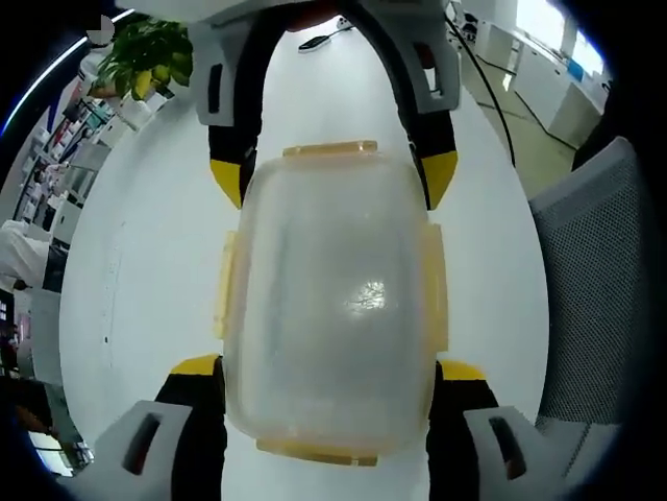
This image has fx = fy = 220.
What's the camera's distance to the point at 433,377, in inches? 3.3 in.
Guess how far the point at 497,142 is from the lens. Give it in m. 0.195 m.
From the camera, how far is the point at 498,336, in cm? 13.9 cm.
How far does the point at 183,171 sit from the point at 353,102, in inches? 10.4 in.
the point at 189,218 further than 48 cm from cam No.
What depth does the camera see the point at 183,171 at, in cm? 26.1 cm.
